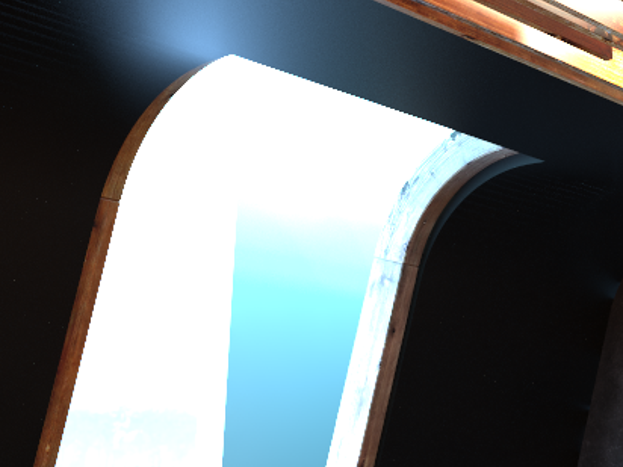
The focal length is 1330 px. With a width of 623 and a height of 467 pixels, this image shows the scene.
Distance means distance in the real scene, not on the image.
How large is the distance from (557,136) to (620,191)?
1080mm

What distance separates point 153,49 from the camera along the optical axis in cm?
421

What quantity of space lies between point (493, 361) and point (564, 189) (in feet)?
3.01

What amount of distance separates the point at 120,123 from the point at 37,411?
1.02 meters

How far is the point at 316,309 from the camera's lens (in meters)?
7.09

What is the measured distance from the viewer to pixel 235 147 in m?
6.77

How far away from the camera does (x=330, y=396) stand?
710cm

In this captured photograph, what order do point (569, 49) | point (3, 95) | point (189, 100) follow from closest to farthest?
point (569, 49) < point (3, 95) < point (189, 100)

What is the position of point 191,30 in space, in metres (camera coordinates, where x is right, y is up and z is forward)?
(-0.37, 0.62, 4.03)

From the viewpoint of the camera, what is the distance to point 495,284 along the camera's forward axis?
6226mm

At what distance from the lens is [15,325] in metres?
4.48

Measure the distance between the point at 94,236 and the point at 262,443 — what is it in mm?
2359

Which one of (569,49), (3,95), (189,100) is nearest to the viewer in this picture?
(569,49)

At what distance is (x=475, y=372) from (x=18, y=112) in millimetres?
2799

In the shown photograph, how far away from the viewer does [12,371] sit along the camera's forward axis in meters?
4.50

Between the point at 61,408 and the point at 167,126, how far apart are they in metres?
2.10

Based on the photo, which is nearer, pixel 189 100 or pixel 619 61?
pixel 619 61

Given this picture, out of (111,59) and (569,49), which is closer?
(569,49)

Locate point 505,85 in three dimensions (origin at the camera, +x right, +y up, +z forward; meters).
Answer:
(0.66, 0.50, 4.45)

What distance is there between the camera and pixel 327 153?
7.27 metres

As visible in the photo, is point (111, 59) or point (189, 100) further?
point (189, 100)

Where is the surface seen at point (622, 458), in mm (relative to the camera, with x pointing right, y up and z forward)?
(1560, -1122, 6776)

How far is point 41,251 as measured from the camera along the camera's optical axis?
177 inches
